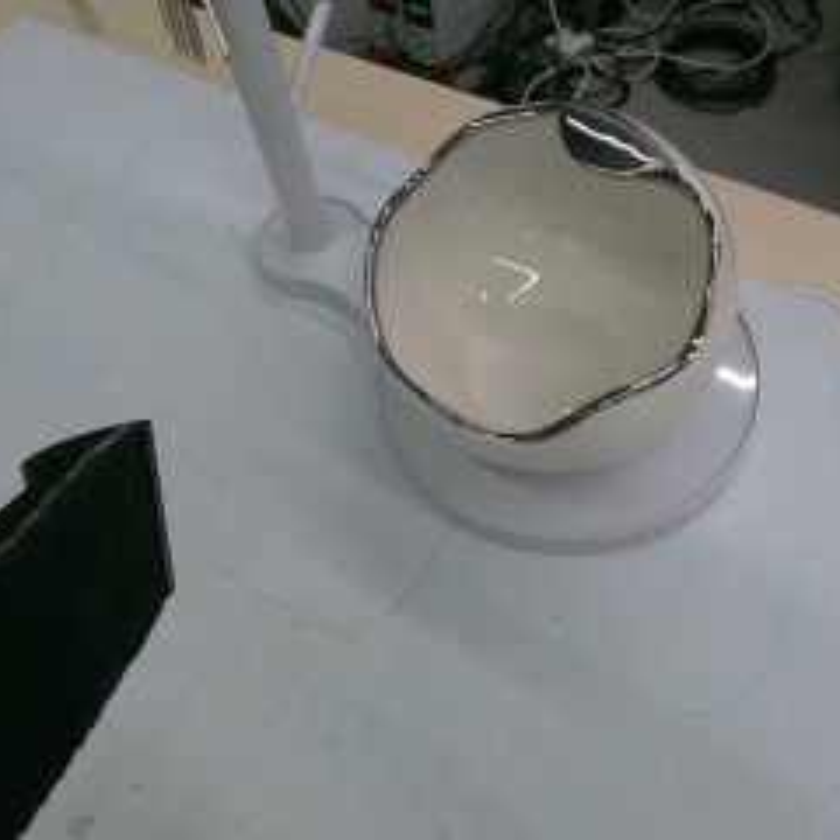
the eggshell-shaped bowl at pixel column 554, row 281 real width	0.12 m
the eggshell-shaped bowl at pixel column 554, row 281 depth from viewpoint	0.33 m
